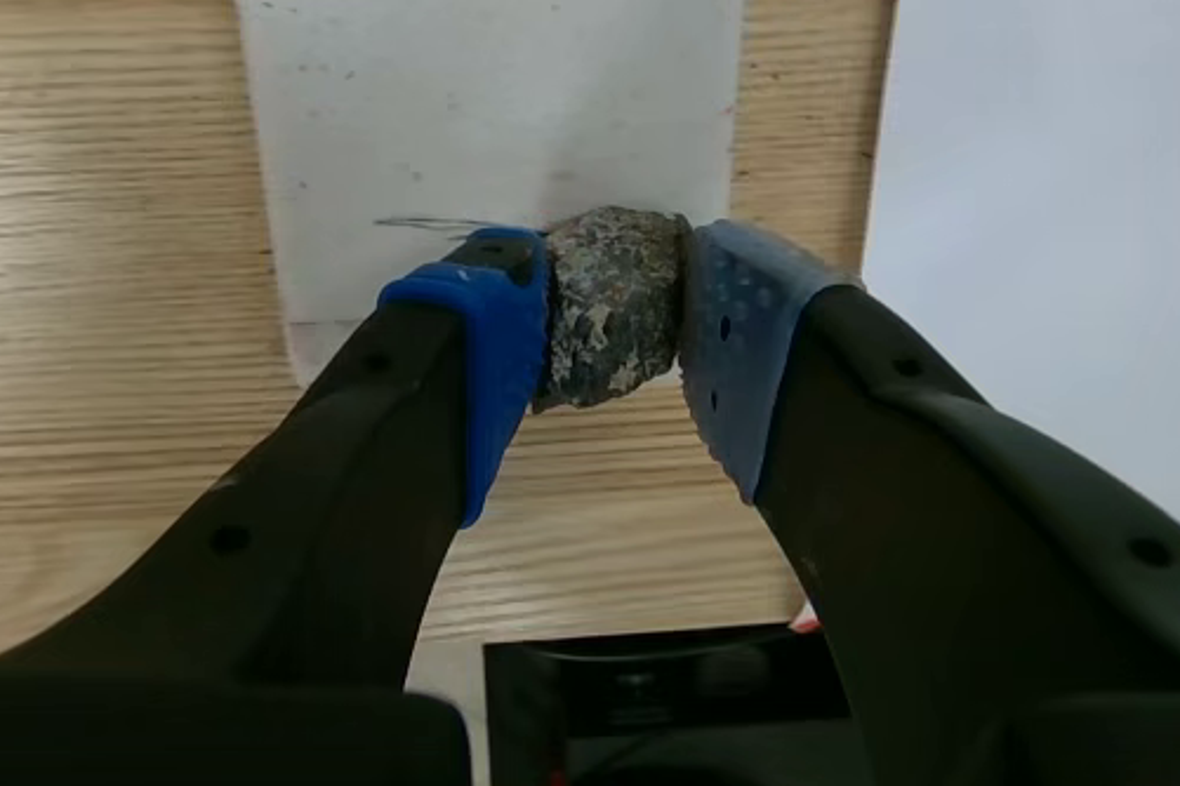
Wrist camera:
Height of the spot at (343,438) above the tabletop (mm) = 48
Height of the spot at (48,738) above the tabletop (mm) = 86
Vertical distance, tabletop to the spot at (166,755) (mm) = 88
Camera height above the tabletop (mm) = 121
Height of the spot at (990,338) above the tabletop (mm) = 0
